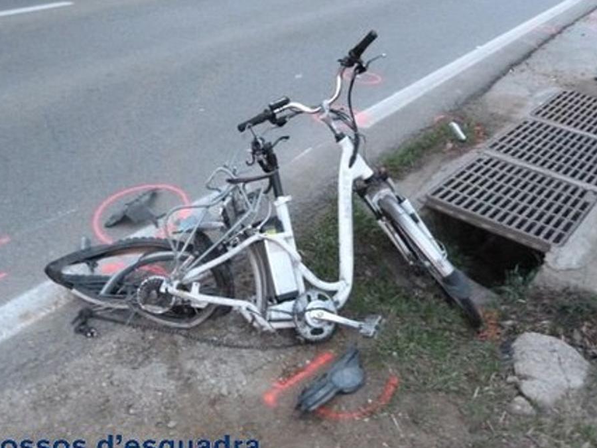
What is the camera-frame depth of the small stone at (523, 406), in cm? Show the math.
Opposite edges: (508, 406), (534, 406)
True span across the line of sight ≈ 11.7 cm
Span in pixels = 534 - 508 = 26 px
Focal length ≈ 670 px
Depth = focal length · true span / span in pixels = 670 · 11.7 / 26 = 301.5 cm
